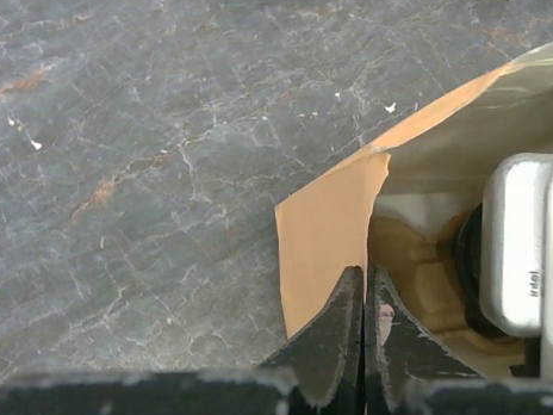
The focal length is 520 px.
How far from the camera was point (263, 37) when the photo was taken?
43.6cm

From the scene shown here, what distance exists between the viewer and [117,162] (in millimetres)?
401

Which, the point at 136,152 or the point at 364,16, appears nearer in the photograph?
the point at 136,152

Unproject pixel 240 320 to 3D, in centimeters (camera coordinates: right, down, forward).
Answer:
(-2.4, 8.0, 37.6)

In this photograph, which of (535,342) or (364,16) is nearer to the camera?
(535,342)

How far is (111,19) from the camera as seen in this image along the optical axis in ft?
1.415

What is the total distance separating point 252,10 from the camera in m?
0.442

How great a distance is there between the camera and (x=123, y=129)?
0.408 m

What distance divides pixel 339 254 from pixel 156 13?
0.344 meters

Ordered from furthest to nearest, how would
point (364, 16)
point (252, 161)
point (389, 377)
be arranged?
1. point (364, 16)
2. point (252, 161)
3. point (389, 377)

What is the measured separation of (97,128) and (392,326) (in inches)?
13.97

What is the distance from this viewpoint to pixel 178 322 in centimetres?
37.4

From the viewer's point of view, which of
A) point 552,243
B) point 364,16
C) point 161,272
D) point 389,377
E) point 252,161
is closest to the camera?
point 389,377

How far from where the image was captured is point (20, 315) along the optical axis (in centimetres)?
37.1

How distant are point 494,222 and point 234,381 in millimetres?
92

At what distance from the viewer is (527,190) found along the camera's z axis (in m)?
0.108

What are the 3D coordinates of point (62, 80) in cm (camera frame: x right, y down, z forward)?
(-15.5, -9.4, 41.5)

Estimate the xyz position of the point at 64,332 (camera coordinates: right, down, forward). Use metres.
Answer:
(-0.137, 0.083, 0.369)

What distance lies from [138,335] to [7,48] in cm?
23.3

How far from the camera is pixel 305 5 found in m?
0.447

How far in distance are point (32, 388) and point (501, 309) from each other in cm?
9.5

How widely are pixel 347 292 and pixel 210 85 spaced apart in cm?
33.1

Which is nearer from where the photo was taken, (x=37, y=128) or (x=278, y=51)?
(x=37, y=128)
